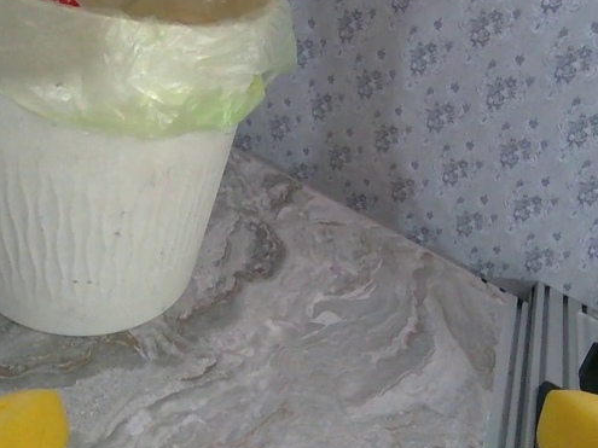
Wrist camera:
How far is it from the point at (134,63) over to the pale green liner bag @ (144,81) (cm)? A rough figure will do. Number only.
1
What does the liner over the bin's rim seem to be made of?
Thin plastic film
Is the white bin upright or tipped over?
The white bin is standing upright.
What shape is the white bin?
Round, narrowing towards the base
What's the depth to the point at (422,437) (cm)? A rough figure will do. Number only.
45
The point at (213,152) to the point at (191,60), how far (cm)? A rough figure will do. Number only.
9
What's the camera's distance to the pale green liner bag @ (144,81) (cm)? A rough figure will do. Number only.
27
